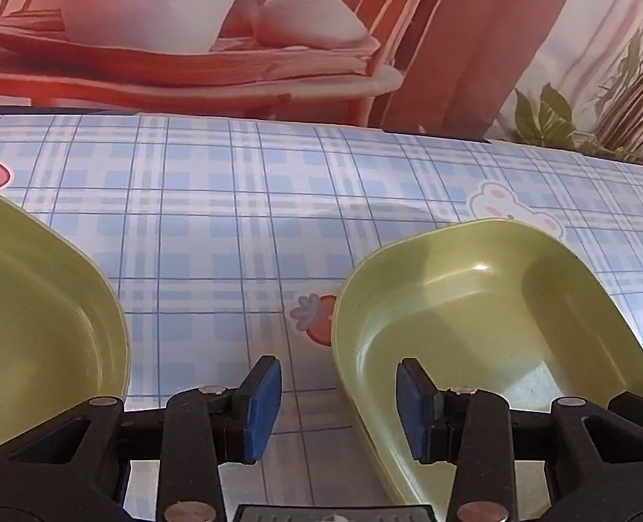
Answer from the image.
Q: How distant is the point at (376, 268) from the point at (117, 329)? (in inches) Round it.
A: 4 in
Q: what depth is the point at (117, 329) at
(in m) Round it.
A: 0.15 m
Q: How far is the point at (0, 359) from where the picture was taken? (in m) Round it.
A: 0.15 m
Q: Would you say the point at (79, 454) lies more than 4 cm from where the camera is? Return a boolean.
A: true
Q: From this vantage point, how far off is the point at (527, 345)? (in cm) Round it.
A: 22 cm
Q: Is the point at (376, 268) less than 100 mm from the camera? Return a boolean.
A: false
